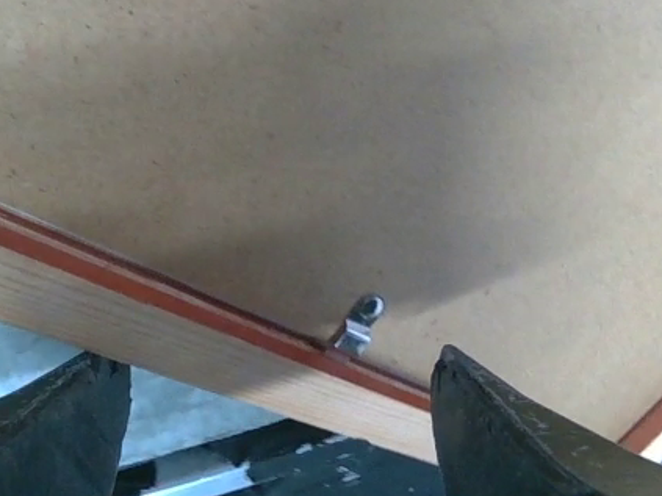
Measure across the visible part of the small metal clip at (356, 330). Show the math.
True size ≈ 1.6 cm
Edge pixels: (344, 351), (378, 296)
Size in pixels = √((378 − 344)² + (351 − 296)²) = 65 px
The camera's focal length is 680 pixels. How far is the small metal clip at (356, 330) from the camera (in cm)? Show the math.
Depth = focal length × true size / size in pixels = 680 × 1.6 / 65 = 16.7 cm
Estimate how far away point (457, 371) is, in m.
0.124
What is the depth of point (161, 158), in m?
0.130
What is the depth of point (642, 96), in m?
0.154
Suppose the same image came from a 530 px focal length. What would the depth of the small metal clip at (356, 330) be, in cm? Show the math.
Depth = focal length × true size / size in pixels = 530 × 1.6 / 65 = 13.0 cm
